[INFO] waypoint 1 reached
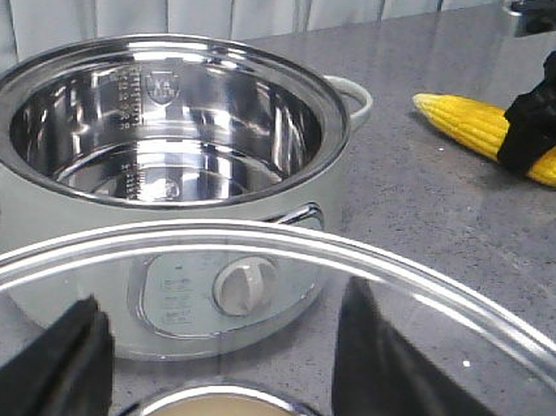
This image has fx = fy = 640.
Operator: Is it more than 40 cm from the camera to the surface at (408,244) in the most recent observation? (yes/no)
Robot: yes
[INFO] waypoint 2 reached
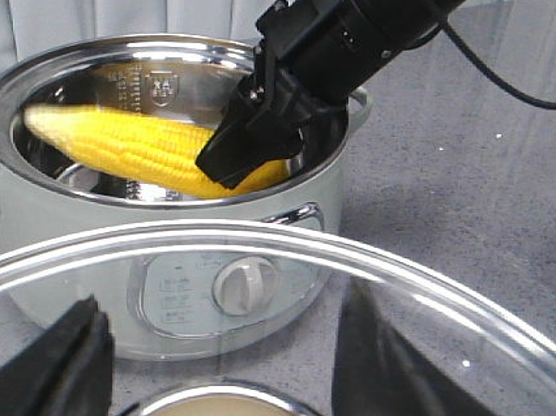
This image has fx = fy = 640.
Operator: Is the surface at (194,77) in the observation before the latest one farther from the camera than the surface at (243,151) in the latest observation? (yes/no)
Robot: yes
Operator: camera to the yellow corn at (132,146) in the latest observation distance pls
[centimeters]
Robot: around 40.8 cm
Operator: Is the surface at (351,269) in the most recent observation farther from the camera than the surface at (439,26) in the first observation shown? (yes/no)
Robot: no
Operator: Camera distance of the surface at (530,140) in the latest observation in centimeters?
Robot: around 71.1 cm
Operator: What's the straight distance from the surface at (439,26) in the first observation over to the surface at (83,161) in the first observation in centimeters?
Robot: around 68.6 cm
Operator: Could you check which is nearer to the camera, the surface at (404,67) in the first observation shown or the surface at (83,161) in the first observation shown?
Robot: the surface at (83,161) in the first observation shown
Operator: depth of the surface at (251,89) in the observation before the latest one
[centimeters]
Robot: around 49.7 cm
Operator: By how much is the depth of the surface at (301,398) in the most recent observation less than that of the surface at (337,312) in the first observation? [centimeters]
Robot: 6.5 cm
